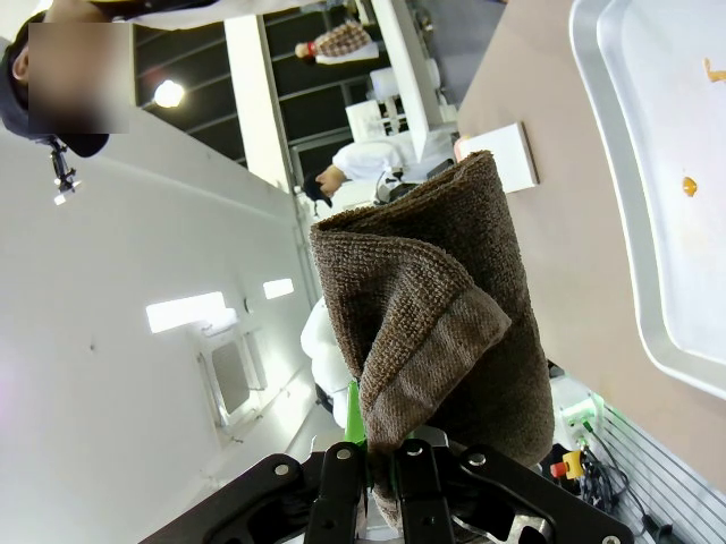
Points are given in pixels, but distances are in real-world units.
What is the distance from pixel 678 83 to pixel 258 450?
140.62 inches

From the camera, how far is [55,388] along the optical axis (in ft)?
4.824

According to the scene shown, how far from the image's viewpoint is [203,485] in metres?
2.350

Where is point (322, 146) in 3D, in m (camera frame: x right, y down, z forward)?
(-0.591, -2.012, 5.955)

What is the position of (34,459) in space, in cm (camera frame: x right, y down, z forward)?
(-137.1, 74.7, 121.5)

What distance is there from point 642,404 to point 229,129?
19.861 ft

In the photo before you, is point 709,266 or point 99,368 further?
point 99,368

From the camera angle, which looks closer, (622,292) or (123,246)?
(622,292)

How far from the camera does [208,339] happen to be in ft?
9.861

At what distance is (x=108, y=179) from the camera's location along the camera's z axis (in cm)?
219.6

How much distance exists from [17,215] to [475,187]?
2120 mm

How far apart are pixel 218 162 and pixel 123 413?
287.4 centimetres

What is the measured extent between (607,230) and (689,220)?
6.30 inches

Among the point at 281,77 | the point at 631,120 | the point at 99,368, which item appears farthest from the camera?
the point at 281,77

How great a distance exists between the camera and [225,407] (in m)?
2.951

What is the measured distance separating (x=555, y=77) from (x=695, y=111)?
0.850 feet

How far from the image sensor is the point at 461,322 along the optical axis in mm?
110

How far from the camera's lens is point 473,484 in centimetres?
9.1

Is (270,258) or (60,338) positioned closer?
(60,338)

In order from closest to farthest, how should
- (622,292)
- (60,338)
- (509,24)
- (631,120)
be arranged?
(631,120) < (622,292) < (509,24) < (60,338)

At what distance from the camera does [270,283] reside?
466.3 centimetres

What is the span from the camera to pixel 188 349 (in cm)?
271.5

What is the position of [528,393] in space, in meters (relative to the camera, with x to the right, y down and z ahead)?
(0.060, 0.041, 0.138)
